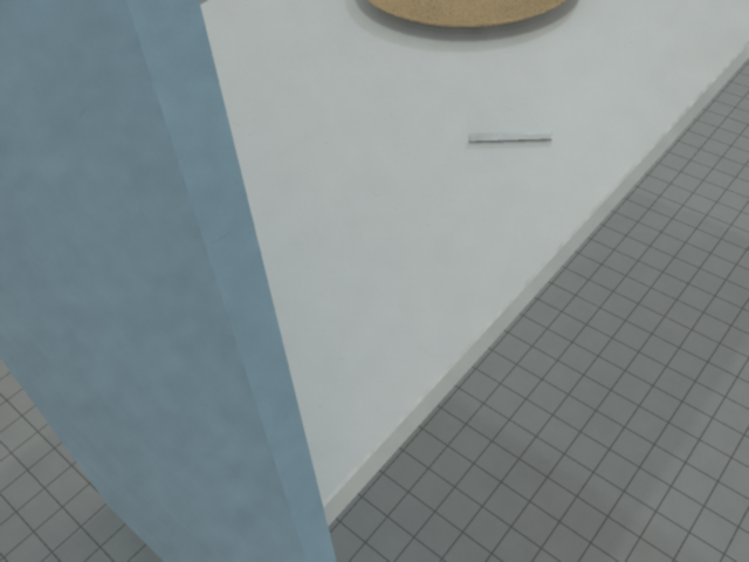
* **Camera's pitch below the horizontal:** 47°
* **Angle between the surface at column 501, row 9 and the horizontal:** 0°
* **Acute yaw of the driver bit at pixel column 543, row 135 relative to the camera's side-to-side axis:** 2°
